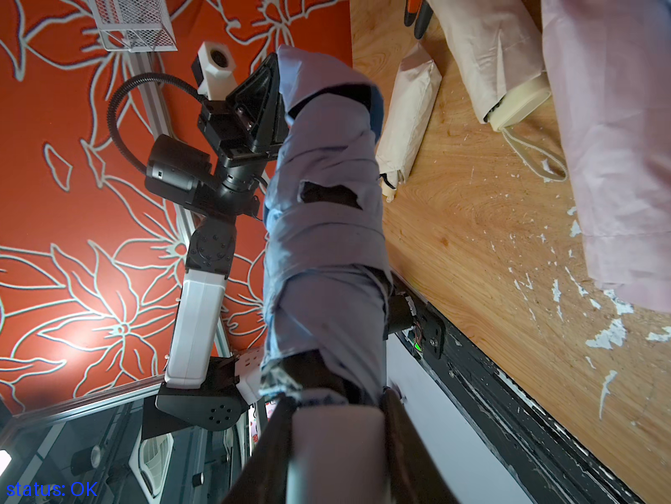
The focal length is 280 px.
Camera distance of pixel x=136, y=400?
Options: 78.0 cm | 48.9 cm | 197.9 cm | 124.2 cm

78.0 cm

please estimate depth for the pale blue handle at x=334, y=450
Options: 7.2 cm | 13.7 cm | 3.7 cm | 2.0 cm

7.2 cm

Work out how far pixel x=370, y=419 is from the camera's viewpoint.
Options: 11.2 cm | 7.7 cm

7.7 cm

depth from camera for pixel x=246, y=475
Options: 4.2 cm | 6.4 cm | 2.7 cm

6.4 cm

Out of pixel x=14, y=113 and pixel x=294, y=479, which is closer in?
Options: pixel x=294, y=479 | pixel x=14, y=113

pixel x=294, y=479

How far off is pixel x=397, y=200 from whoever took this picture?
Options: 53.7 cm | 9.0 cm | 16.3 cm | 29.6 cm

53.7 cm

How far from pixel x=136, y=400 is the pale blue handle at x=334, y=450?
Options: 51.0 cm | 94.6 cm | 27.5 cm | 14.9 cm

94.6 cm

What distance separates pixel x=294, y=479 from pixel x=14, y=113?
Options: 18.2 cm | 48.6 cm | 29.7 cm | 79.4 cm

79.4 cm

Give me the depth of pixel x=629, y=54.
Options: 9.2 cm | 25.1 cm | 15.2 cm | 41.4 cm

15.2 cm

